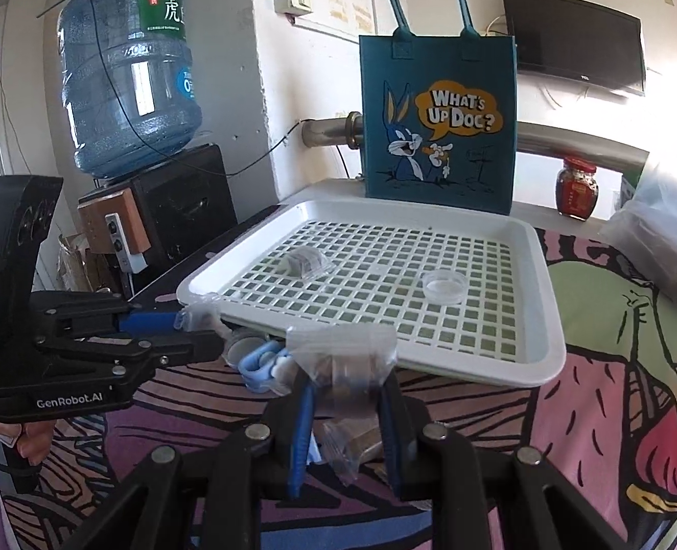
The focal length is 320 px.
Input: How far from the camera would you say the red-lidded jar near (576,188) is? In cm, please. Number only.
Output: 40.0
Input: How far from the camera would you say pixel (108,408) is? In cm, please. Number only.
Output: 10.0
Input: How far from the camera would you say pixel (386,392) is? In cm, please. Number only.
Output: 9.6
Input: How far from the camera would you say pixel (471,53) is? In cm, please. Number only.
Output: 36.1
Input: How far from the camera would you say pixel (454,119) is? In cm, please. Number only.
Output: 43.2
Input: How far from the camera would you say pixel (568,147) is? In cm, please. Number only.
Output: 42.1
